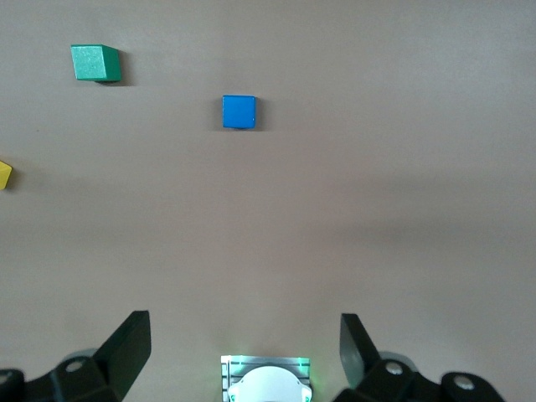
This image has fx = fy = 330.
finger alignment to the blue block located at (237, 106): 3.7 cm to the left / 16.9 cm up.
the blue block located at (237, 106) depth (from camera): 51.0 cm.
